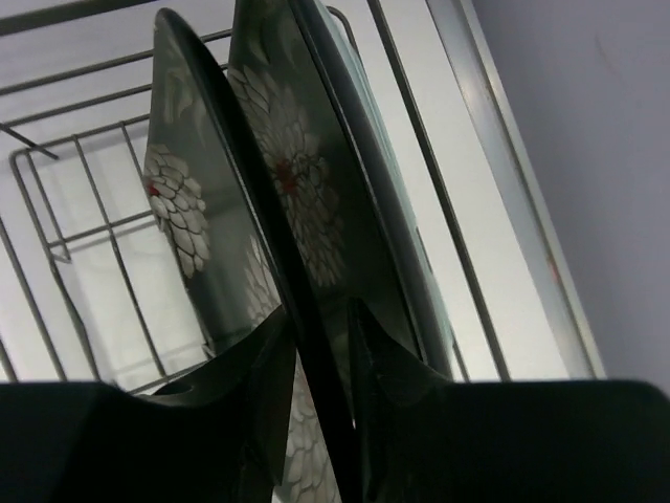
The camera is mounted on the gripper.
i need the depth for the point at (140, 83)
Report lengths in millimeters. 289
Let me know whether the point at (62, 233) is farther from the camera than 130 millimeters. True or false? True.
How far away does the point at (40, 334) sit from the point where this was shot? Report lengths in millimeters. 278
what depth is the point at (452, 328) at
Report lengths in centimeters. 33.4
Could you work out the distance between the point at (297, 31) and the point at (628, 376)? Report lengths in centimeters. 41.0
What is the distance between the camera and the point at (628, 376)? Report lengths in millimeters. 365
